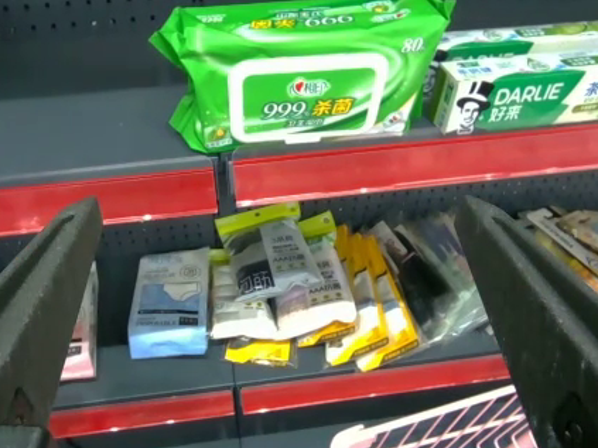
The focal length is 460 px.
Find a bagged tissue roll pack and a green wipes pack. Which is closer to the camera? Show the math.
Bagged tissue roll pack: at (167, 315), depth ≈ 75.8 cm
Green wipes pack: at (306, 68), depth ≈ 34.0 cm
Comparison: 34.0 < 75.8
Answer: green wipes pack
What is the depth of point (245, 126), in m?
0.38
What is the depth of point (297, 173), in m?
0.41
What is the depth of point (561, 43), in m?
0.42
